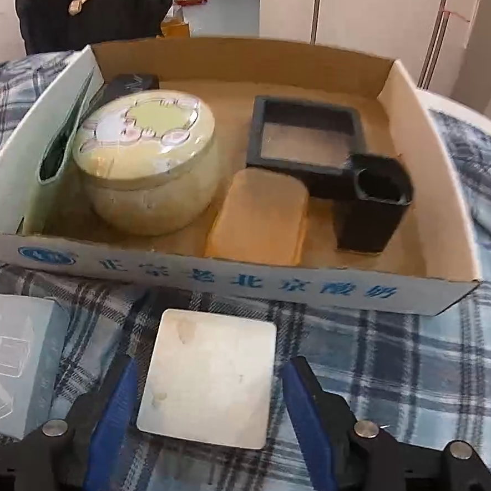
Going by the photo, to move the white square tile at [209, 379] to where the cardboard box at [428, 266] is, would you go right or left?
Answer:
right
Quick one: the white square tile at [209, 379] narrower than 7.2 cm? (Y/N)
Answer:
Y
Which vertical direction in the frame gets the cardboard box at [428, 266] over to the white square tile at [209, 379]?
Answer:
down
